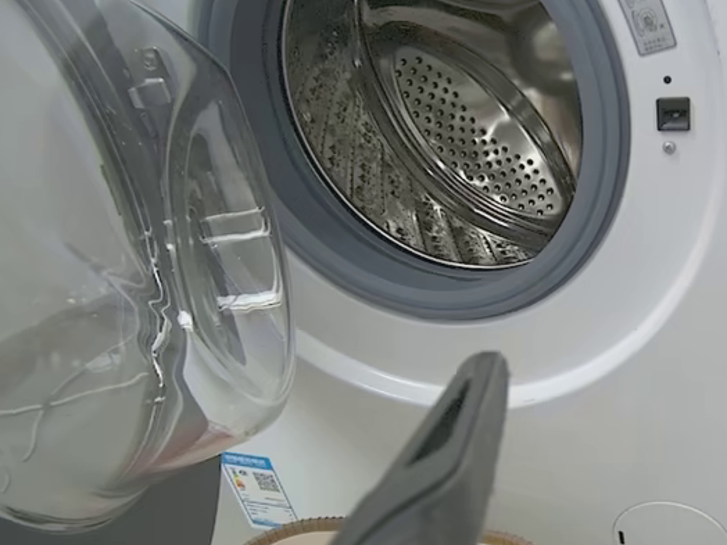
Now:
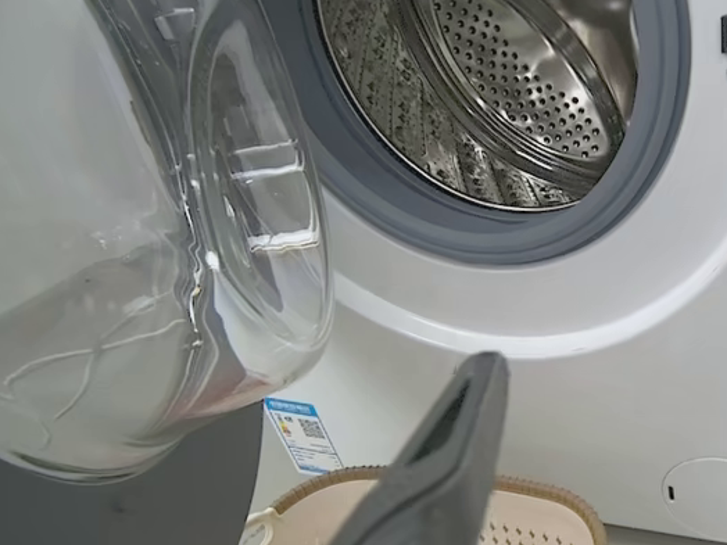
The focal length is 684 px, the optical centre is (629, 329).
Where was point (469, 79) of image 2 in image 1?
[428, 141]
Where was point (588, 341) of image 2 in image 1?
[541, 391]
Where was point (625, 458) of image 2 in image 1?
[577, 504]
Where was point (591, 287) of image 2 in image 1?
[543, 340]
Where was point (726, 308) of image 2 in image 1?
[668, 359]
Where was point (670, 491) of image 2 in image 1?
[621, 536]
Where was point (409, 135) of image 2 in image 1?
[370, 194]
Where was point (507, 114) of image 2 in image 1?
[465, 174]
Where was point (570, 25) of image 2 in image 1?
[525, 93]
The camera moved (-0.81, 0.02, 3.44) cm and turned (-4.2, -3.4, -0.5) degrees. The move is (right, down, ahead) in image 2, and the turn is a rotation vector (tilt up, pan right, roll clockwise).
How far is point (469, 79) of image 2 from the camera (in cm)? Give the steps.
Same point in image 1: (428, 141)
Lens distortion: small
Without the rotation = (428, 141) rotated by (4.2, 3.4, 0.5) degrees = (469, 88)
Parallax in y = 88 - 79 = 9 px, too small to triangulate
Depth by eye: about 87.8 cm
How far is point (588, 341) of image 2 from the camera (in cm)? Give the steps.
Same point in image 1: (541, 391)
Lens distortion: small
Without the rotation = (541, 391) rotated by (4.2, 3.4, 0.5) degrees = (582, 340)
Parallax in x = 582 - 588 = -6 px, too small to triangulate
Depth by eye: about 55.4 cm
